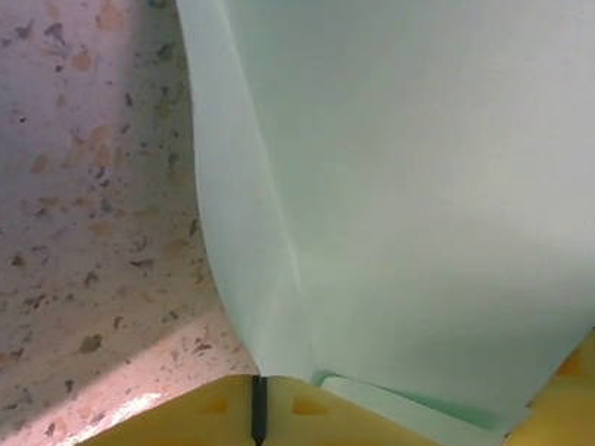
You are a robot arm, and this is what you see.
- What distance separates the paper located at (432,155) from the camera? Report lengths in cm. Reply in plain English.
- The range from the camera to the paper located at (432,155) is 9.0 cm.
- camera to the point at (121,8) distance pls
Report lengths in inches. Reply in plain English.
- The camera is separated from the point at (121,8) by 2.9 in.
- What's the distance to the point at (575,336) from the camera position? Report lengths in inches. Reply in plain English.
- In camera coordinates, the point at (575,336) has a depth of 4.4 in.
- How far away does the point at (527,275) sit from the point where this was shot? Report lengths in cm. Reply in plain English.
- The distance between the lens and the point at (527,275) is 10.3 cm.
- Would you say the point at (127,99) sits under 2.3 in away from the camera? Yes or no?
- no
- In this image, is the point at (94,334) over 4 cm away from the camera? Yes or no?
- yes
